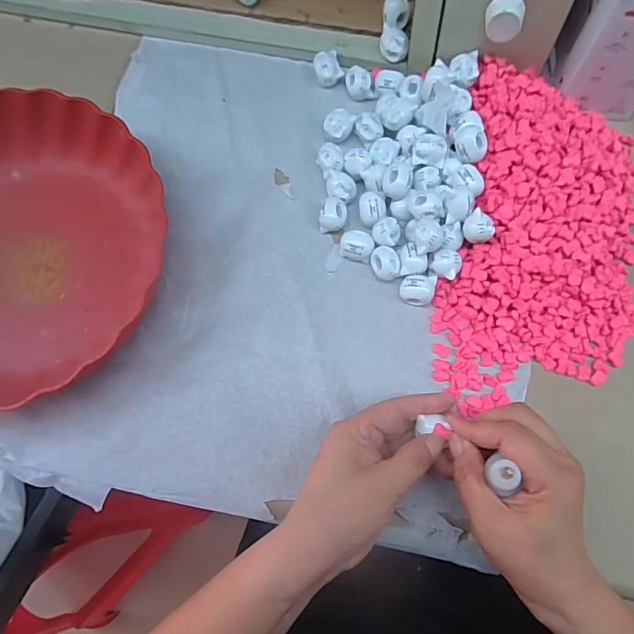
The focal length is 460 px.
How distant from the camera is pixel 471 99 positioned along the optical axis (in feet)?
1.201

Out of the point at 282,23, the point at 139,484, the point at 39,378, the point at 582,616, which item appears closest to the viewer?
the point at 582,616

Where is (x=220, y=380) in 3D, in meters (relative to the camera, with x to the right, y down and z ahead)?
(-0.069, 0.048, 0.329)

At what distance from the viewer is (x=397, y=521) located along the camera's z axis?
0.959ft

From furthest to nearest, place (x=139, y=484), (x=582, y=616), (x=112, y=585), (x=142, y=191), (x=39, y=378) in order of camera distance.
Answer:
(x=112, y=585) > (x=142, y=191) > (x=39, y=378) > (x=139, y=484) > (x=582, y=616)

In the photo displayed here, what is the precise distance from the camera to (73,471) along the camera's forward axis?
316 mm

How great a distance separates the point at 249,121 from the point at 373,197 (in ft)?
0.444

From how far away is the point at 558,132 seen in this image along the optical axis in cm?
33.7

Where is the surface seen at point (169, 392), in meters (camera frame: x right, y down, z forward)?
(-0.104, 0.055, 0.326)

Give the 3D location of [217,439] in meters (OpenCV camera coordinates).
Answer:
(-0.069, 0.087, 0.315)

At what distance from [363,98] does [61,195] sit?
0.868ft

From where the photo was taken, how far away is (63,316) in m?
0.367

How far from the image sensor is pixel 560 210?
318 millimetres

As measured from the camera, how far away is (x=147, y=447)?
12.33 inches

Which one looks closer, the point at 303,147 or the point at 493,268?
the point at 493,268

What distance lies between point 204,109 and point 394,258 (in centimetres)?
21.5

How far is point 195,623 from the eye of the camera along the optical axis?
0.823 feet

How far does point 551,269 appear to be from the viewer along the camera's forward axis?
1.033ft

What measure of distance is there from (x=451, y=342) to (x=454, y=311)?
0.024 m

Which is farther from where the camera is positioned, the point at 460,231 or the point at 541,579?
the point at 460,231

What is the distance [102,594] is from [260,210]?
889 mm

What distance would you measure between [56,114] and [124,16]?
0.433 ft
